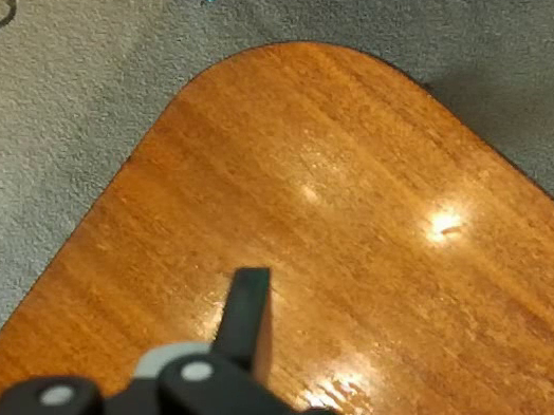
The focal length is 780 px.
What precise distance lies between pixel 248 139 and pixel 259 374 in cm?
45.8

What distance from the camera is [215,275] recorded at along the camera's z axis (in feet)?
2.01

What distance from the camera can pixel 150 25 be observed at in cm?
139.6

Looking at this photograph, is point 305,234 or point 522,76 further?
point 522,76

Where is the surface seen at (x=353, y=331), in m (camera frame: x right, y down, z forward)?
(0.059, 0.095, 0.593)

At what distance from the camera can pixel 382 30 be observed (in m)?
1.30

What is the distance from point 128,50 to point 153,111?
11.7cm

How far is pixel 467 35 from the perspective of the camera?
126.8 cm

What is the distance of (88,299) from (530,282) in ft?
1.15

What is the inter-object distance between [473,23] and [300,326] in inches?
32.57

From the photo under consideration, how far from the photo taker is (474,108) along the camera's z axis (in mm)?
1289

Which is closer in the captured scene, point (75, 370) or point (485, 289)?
point (485, 289)

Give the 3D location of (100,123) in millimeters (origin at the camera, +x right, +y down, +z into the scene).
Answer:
(-323, -156, 1460)

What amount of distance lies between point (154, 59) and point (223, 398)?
1.35 meters

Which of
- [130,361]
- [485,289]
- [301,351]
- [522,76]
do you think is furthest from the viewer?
[522,76]

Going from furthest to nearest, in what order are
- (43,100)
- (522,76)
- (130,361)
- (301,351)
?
(43,100)
(522,76)
(130,361)
(301,351)

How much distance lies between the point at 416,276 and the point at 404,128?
4.36 inches

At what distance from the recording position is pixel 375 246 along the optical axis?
0.58 meters

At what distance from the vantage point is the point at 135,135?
144.8 centimetres

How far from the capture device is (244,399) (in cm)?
10.8

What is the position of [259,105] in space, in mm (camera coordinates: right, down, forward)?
(-12, -76, 578)

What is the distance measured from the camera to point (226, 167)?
1.945 feet

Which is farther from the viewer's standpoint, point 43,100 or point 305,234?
point 43,100
